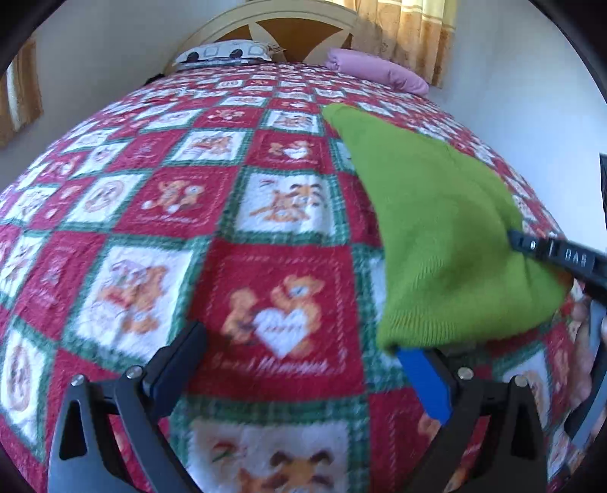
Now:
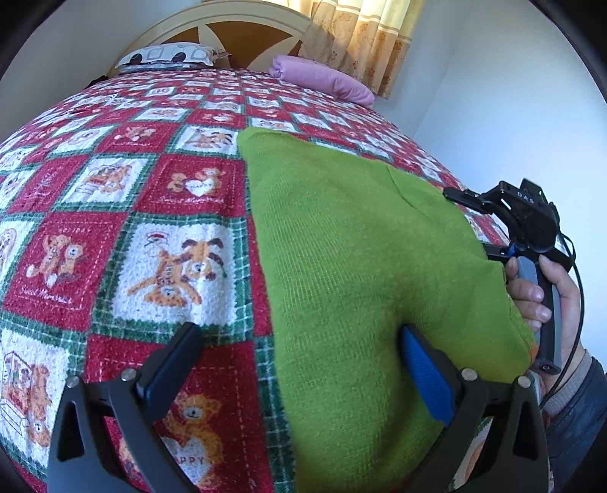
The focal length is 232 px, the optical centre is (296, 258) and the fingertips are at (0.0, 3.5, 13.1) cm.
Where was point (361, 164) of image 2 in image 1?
[425, 141]
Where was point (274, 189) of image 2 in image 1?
[372, 142]
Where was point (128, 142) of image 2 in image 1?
[222, 120]
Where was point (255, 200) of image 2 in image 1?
[358, 151]
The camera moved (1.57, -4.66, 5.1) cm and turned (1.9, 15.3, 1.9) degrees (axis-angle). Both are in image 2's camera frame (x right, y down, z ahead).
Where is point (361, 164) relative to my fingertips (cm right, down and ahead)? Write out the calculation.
Same point in image 1: (425, 141)
Lens distortion: too large to triangulate
Depth by eye: about 22.3 cm
Right of the camera: about 6.8 cm
Down from the camera: about -9.8 cm
From the fingertips = (right, down, depth) - fingertips = (6.8, -9.8, 22.3) - (0.0, 3.5, 13.1) = (6.8, -13.3, 9.2) cm
Between the fingers? no
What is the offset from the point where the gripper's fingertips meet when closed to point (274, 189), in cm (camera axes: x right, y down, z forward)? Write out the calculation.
Same point in image 1: (372, 142)
Lens distortion: too large to triangulate
Depth by eye: about 14.5 cm
Right of the camera = (x - centre x) * depth / focal length = (274 - 296) * 14.5 / 232 = -1.4 cm
Down from the camera = (y - centre y) * depth / focal length = (189 - 258) * 14.5 / 232 = -4.3 cm
From the fingertips = (right, down, depth) - fingertips = (-1.4, -4.3, 14.5) - (0.0, 3.5, 13.1) = (-1.4, -7.8, 1.4) cm
Between the fingers? no
